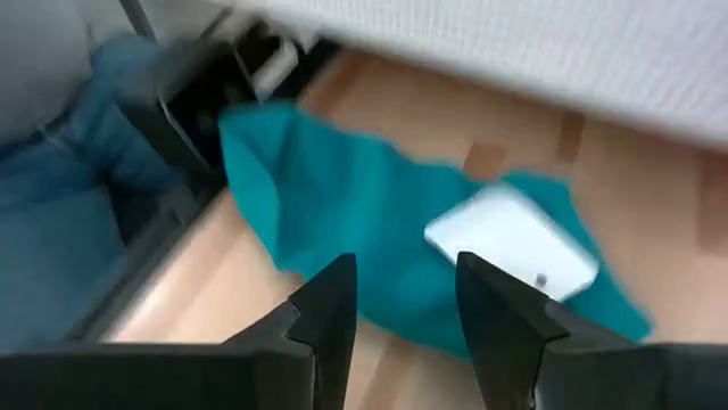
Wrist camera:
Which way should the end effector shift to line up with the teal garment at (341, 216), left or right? Left.
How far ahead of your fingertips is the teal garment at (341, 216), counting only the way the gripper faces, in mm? The teal garment at (341, 216): 33 millimeters.
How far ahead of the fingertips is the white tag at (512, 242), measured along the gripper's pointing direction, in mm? 13 millimeters.
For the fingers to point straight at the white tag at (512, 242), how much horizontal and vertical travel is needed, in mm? Shift it 36 millimeters to the right and 3 millimeters up.
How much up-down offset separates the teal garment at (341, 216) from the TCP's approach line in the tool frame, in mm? I'd say 3 millimeters up.
